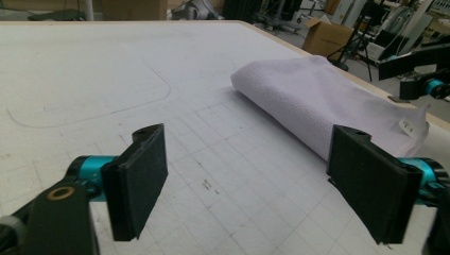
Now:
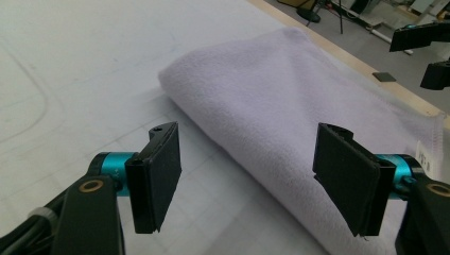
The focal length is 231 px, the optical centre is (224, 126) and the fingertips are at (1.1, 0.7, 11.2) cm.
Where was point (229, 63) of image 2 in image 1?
[274, 69]
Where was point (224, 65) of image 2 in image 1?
[271, 70]
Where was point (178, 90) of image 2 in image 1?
[244, 81]
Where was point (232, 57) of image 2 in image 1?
[276, 67]
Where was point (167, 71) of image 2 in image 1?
[237, 72]
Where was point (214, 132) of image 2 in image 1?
[267, 104]
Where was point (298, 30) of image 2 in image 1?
[320, 57]
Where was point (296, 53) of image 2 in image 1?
[318, 70]
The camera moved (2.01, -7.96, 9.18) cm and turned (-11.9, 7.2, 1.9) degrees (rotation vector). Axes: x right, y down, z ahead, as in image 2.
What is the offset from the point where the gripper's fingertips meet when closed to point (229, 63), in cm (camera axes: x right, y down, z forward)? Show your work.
Same point in image 1: (274, 69)
Lens distortion: small
Without the rotation = (274, 69) rotated by (11.9, -7.2, -1.9) degrees = (244, 15)
Disparity in y = 15 - 63 = -48 px
Pixels from centre = 15 - 126 = -111 px
Depth = (focal length * move down - pixels from centre * move ahead) / disparity = (231 * (-7.96) - (-111) * 9.18) / (-48) = (-1838.76 - (-1018.98)) / (-48) = -819.78 / (-48) = 17.1 cm
Right of the camera = (x - centre x) * depth / focal length = (229 - 224) * 17.1 / 231 = 0.4 cm
Down from the camera = (y - centre y) * depth / focal length = (63 - 126) * 17.1 / 231 = -4.7 cm
Offset = (right, down, depth) - fingertips = (0.4, -4.7, 17.1) - (1.1, 0.7, 11.2) = (-0.7, -5.4, 5.9) cm
Between the fingers? no
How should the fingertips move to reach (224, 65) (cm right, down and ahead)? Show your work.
Same point in image 1: (271, 70)
Lens distortion: small
Without the rotation = (271, 70) rotated by (11.9, -7.2, -1.9) degrees = (241, 16)
Disparity in y = 16 - 65 = -49 px
Pixels from centre = 16 - 126 = -110 px
Depth = (focal length * move down - pixels from centre * move ahead) / disparity = (231 * (-7.96) - (-110) * 9.18) / (-49) = (-1838.76 - (-1009.8)) / (-49) = -828.96 / (-49) = 16.9 cm
Right of the camera = (x - centre x) * depth / focal length = (224 - 224) * 16.9 / 231 = 0.0 cm
Down from the camera = (y - centre y) * depth / focal length = (65 - 126) * 16.9 / 231 = -4.5 cm
Offset = (right, down, depth) - fingertips = (0.0, -4.5, 16.9) - (1.1, 0.7, 11.2) = (-1.1, -5.2, 5.7) cm
Between the fingers? no
